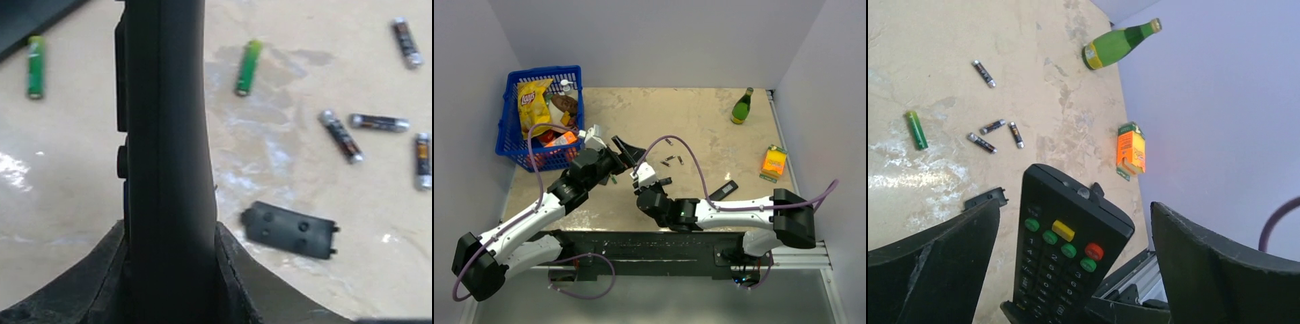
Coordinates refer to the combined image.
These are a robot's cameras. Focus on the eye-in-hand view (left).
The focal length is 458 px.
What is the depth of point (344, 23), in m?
0.361
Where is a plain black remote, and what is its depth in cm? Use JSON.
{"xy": [35, 3], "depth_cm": 31.0}
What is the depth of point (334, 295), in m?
0.294
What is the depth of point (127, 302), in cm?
10.3
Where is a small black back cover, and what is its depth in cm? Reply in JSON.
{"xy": [292, 230], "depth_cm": 29.9}
